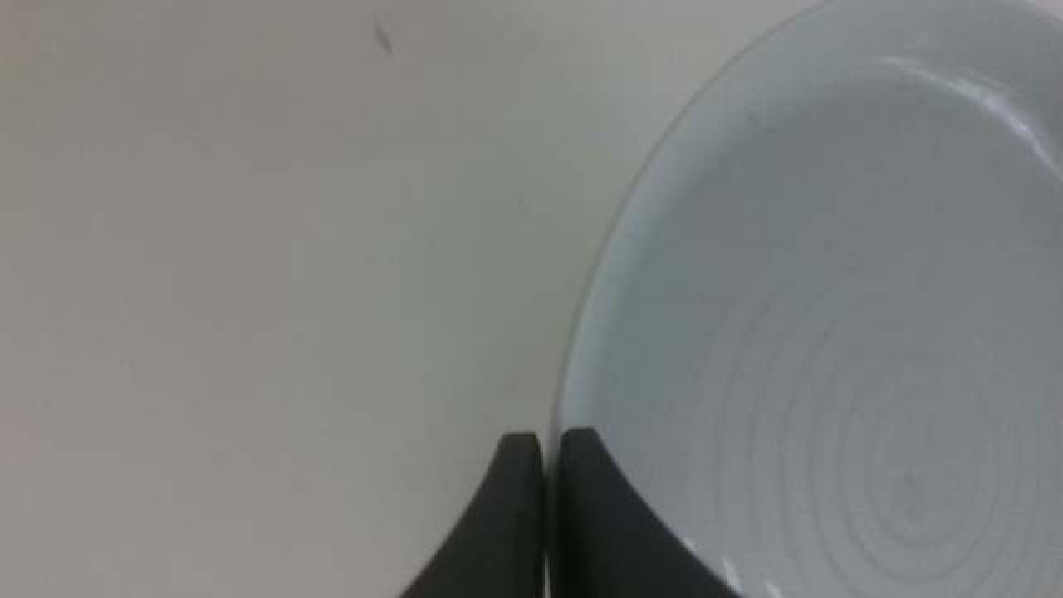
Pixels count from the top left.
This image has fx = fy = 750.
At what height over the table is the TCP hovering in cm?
Roughly 11.9 cm.

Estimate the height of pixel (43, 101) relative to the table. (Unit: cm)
Roughly 0.0 cm.

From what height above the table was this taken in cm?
Roughly 23.8 cm.

